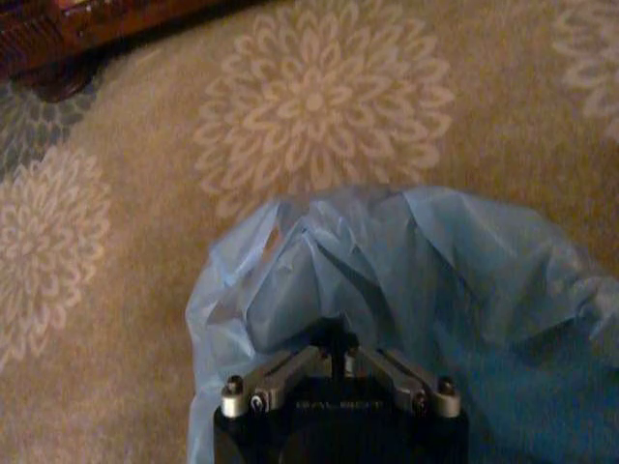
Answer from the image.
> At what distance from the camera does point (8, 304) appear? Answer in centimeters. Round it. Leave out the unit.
54
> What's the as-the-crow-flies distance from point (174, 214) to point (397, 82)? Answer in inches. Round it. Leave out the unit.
16
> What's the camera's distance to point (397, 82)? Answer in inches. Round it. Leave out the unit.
21
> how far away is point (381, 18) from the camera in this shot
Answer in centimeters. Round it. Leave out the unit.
58
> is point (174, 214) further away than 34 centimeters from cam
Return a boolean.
true
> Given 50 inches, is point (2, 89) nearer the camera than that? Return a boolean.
true
